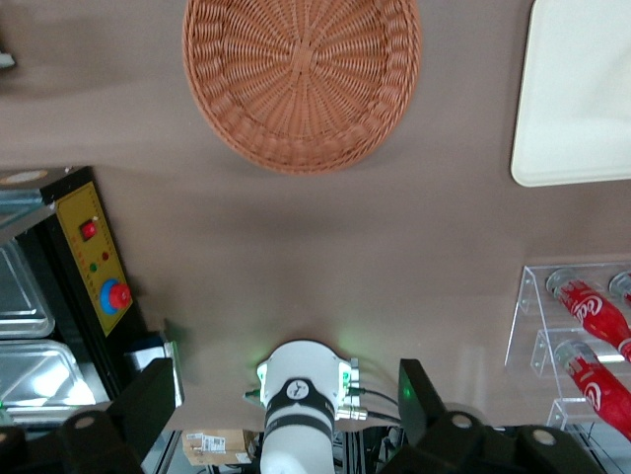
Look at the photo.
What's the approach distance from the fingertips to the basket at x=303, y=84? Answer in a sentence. Measured along the approach axis, the fingertips are short of the basket by 39.5 cm.
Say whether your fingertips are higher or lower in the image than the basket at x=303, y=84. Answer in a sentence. In the image, the fingertips appear lower than the basket at x=303, y=84.
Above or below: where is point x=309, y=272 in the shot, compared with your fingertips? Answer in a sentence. In the shot, point x=309, y=272 is above the fingertips.
